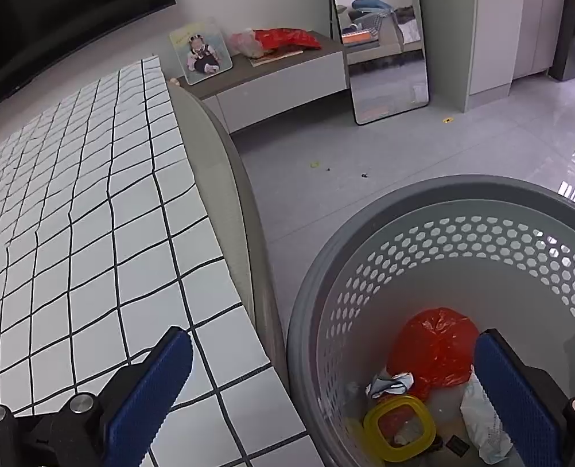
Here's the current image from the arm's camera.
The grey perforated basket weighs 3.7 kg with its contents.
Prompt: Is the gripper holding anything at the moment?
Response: No, it looks empty.

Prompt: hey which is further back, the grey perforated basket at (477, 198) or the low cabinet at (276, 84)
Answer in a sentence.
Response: The low cabinet lies farther out.

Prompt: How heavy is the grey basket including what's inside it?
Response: 3.7 kg

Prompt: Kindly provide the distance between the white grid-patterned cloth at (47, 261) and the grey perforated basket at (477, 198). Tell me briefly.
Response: roughly 36.9 centimeters

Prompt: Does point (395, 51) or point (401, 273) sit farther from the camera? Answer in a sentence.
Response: It's point (395, 51).

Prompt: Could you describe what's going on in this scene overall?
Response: A camera looks down past two dark blue gripper fingers at a round grey container with small holes near its rim, holding a few colourful items. Beside it is a surface covered in a white sheet with a black grid. Behind them are a grey floor and a low pale unit with a picture and some red packaging on top.

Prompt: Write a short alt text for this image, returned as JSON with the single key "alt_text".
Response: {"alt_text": "Two dark blue gripper fingers above a grey perforated basket of small items, next to a white surface with a black grid pattern"}

